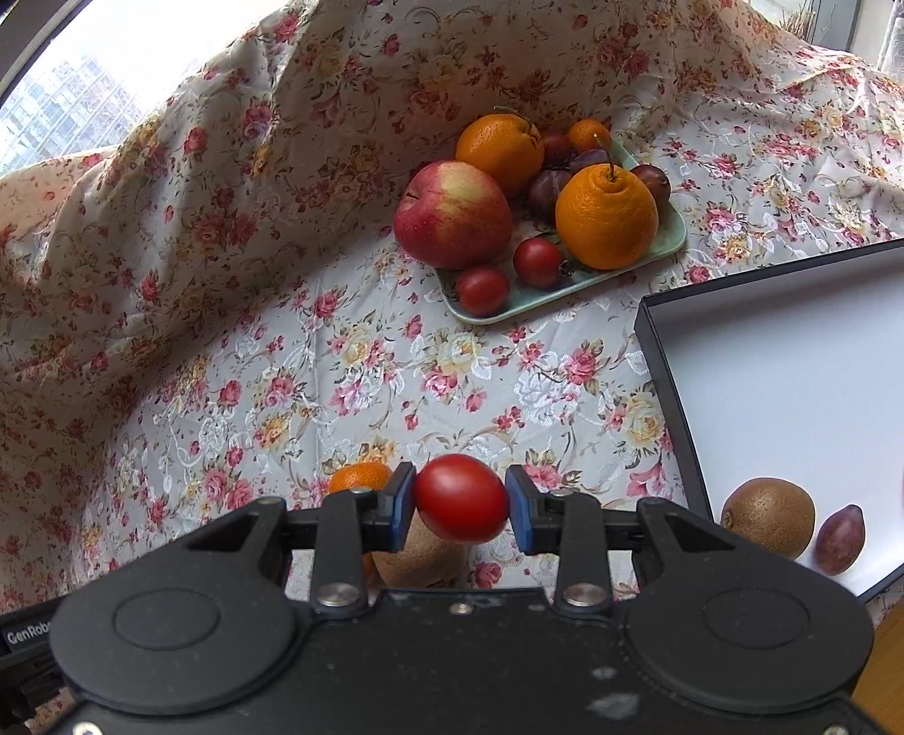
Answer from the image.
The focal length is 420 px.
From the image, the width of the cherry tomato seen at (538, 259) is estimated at 30 mm.
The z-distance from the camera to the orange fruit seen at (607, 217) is 224 mm.
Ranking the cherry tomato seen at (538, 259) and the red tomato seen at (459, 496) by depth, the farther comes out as the cherry tomato.
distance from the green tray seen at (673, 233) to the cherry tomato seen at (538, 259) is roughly 108 mm
